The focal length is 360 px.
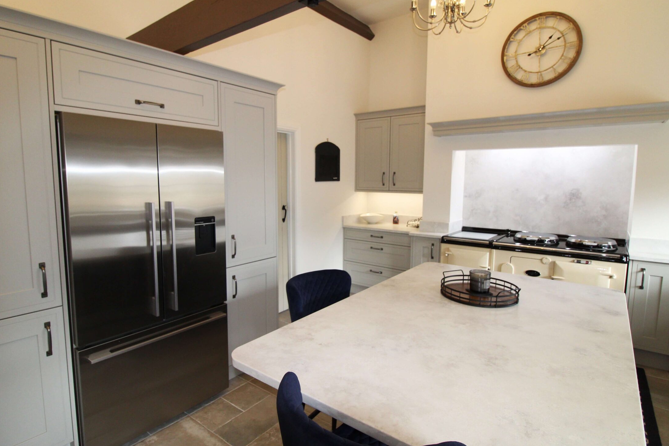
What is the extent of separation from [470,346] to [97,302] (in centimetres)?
183

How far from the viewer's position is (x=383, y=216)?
4998 millimetres

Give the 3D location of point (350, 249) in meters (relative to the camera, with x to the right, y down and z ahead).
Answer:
(0.20, 0.36, 4.87)

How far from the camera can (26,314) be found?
1670 millimetres

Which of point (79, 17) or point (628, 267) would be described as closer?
point (79, 17)

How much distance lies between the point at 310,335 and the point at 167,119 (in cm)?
161

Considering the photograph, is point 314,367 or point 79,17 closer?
point 314,367

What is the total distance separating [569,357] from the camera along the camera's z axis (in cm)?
128

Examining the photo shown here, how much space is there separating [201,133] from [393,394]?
6.37 ft

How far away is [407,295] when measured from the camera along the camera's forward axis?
1.93 metres

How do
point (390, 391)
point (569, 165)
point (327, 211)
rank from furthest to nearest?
1. point (327, 211)
2. point (569, 165)
3. point (390, 391)

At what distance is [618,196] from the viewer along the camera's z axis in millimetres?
3582

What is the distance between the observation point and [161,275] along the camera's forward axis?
2.10 m

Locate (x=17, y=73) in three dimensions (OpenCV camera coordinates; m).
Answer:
(-1.47, -0.70, 1.58)

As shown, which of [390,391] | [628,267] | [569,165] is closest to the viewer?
[390,391]

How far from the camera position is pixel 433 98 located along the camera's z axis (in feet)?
13.4

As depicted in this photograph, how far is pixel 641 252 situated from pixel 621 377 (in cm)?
263

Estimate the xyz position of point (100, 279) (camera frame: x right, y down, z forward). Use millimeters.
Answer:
(-1248, 301, 1840)

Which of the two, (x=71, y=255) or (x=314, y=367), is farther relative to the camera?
(x=71, y=255)

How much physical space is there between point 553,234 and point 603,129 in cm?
110

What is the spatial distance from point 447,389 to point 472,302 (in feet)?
2.61

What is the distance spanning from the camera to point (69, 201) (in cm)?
171

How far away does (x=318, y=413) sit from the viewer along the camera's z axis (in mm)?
2264
